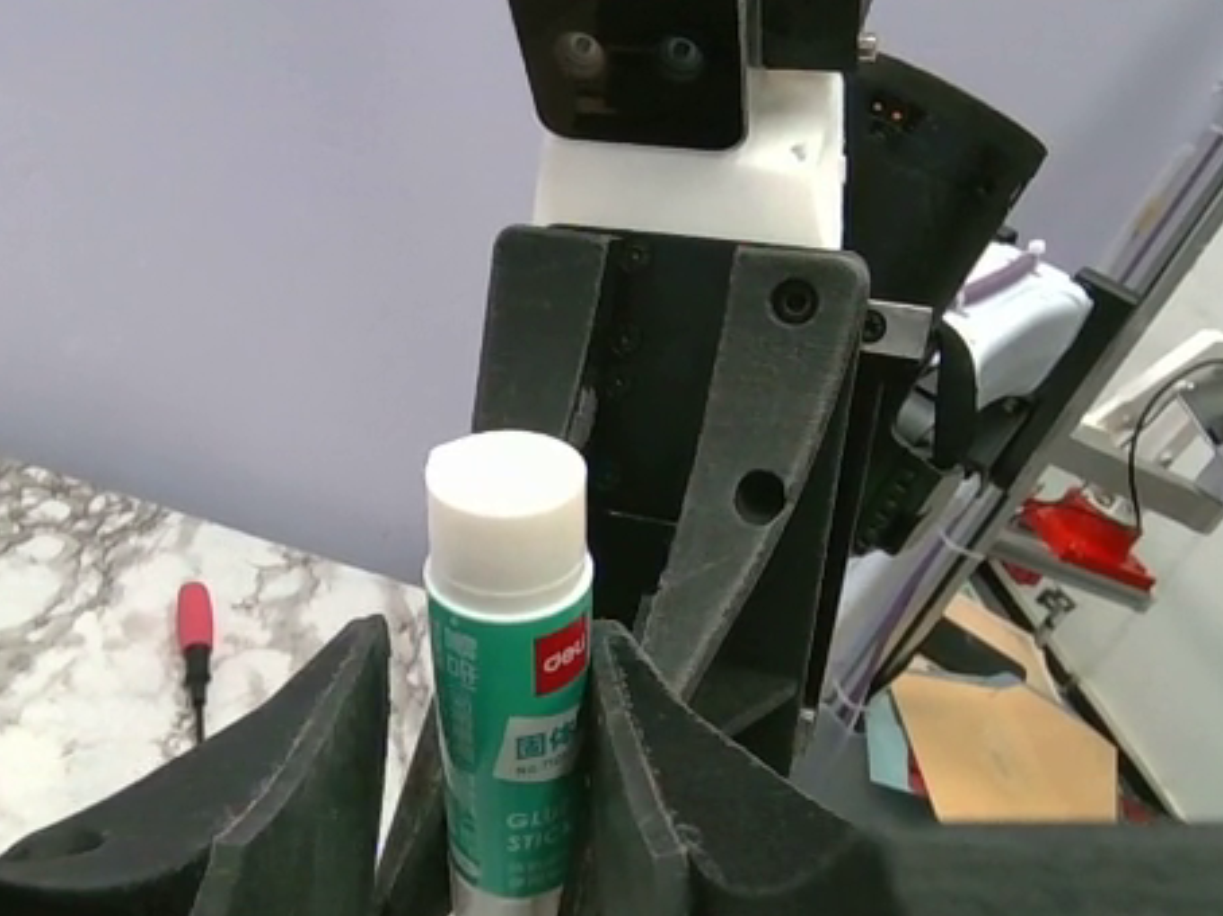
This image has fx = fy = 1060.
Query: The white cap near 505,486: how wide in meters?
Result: 0.018 metres.
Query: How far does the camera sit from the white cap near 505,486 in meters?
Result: 0.119 metres.
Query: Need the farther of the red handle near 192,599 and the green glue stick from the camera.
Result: The red handle.
